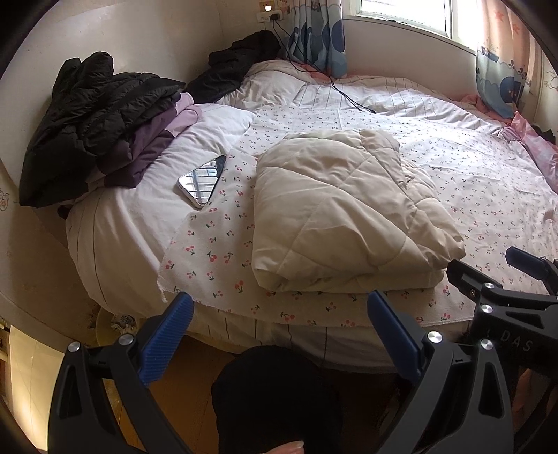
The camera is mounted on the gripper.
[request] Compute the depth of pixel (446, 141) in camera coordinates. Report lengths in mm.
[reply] Somewhere near 552mm.
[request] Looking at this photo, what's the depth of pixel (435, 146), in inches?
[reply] Depth: 21in.
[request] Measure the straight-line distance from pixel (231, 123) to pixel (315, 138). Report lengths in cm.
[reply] ~34cm
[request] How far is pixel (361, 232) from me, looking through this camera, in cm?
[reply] It's 21cm away.
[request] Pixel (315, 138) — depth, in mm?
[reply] Somewhere near 335mm.
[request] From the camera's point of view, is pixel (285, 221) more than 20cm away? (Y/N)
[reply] Y
